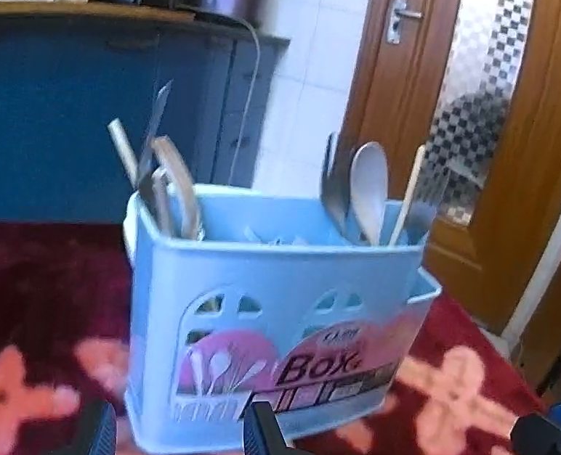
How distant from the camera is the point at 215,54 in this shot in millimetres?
1131

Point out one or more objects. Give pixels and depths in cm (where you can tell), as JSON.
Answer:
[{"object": "dark red flowered cloth", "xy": [4, 308], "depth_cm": 30.5}, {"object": "knife", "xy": [158, 115]}, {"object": "light blue utensil box", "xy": [266, 337], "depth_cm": 21.5}, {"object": "wooden door", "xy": [484, 91], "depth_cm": 140.2}]

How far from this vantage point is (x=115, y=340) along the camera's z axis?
0.310m

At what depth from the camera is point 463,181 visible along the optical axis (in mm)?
1540

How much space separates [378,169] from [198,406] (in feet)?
0.582

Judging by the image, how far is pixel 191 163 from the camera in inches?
48.13

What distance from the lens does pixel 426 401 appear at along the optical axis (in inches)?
12.99

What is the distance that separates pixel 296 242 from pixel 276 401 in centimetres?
9.6

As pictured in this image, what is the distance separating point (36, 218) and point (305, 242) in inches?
23.72

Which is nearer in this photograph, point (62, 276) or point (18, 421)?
point (18, 421)

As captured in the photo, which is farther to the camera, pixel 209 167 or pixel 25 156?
pixel 209 167

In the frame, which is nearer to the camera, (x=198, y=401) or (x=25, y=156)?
(x=198, y=401)

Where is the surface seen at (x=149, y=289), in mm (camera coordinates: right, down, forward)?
(-59, 28, 195)

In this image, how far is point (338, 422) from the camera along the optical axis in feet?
0.943

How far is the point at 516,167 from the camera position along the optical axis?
1.436 meters

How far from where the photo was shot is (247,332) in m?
0.210

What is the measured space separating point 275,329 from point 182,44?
3.003 ft

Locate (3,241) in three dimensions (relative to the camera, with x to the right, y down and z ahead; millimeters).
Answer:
(-277, 7, 391)
